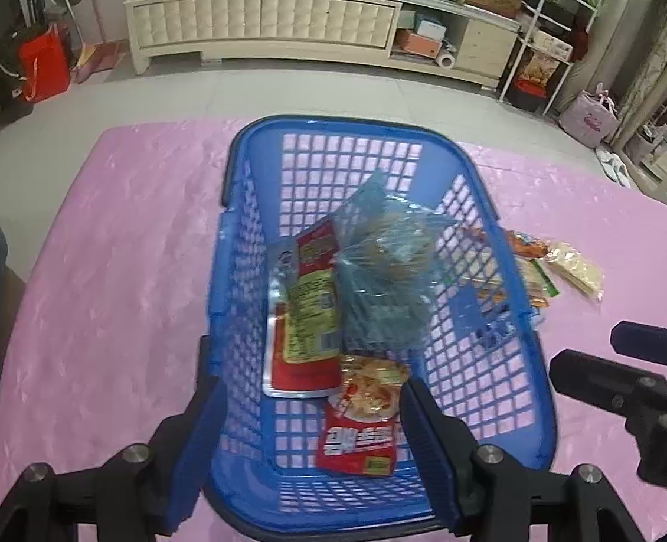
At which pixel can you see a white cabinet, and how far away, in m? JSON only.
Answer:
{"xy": [281, 21], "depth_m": 1.201}

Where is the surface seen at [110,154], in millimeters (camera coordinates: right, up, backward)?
(-282, 154, -384)

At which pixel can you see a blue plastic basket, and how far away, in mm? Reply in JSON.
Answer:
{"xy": [241, 222], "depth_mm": 209}

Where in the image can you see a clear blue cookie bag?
(385, 269)

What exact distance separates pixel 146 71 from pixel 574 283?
1.715 metres

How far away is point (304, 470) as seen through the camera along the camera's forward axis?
0.773ft

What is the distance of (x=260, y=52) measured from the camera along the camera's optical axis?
130.4 centimetres

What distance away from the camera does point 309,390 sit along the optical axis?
263mm

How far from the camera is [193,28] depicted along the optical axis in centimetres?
115.6

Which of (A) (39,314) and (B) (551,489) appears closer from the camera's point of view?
(B) (551,489)

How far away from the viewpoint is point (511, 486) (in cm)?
6.1

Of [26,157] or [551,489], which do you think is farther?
[26,157]

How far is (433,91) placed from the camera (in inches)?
56.15

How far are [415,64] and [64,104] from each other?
1574 millimetres

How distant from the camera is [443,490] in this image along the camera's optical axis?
0.230 ft

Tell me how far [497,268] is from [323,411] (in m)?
0.162

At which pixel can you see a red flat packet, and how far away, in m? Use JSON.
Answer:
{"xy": [307, 322], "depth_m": 0.282}

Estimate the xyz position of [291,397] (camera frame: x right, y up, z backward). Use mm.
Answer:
(-31, -95, -262)

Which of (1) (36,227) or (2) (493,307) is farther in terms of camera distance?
(1) (36,227)

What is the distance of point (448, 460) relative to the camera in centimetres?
7.5

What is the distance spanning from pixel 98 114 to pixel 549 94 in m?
2.076

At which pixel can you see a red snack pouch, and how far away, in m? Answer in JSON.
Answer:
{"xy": [364, 424], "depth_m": 0.244}
